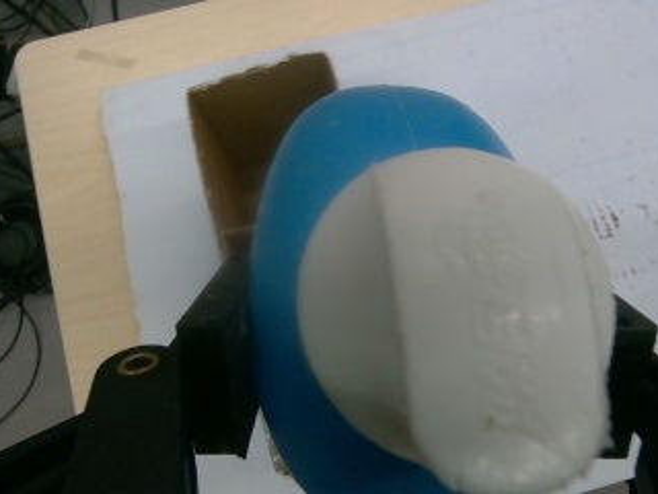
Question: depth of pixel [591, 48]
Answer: 46.3 centimetres.

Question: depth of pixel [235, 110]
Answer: 33.6 centimetres.

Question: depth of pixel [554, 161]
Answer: 44.7 centimetres.

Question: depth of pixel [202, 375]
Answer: 7.3 centimetres.

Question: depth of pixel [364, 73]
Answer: 47.0 centimetres.

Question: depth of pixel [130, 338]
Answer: 45.2 centimetres.

